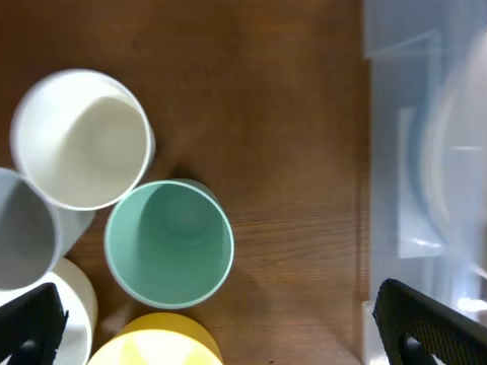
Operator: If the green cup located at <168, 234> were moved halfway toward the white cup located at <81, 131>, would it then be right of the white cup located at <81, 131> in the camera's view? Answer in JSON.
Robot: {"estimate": "yes"}
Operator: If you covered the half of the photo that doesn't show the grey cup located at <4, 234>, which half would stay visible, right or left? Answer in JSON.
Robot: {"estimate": "left"}
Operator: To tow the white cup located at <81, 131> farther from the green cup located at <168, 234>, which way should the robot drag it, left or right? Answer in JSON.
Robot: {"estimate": "left"}
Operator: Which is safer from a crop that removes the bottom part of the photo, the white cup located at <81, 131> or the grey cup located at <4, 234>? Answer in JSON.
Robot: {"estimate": "the white cup"}
